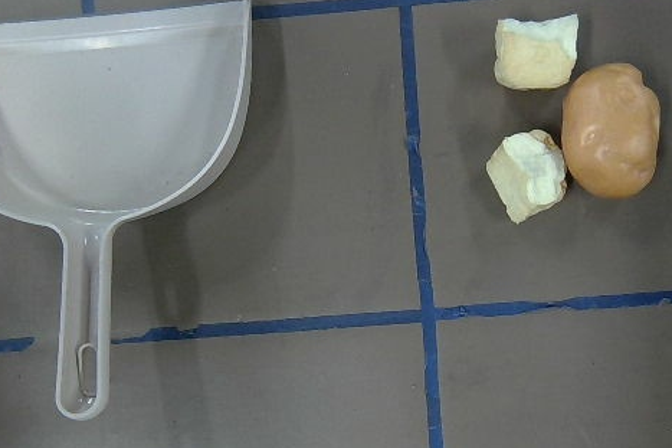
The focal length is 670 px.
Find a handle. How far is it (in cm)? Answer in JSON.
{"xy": [82, 365], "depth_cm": 43.6}
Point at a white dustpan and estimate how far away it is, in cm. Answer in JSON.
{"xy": [85, 124], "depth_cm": 50.7}
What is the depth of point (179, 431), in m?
0.51
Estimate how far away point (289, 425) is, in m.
0.50
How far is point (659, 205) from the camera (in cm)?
49.9
